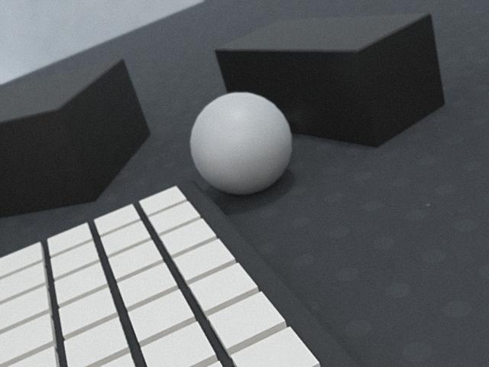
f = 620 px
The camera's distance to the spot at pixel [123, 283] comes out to 195 mm.
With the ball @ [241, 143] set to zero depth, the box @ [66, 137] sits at 55 mm.
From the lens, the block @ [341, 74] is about 270 mm away.
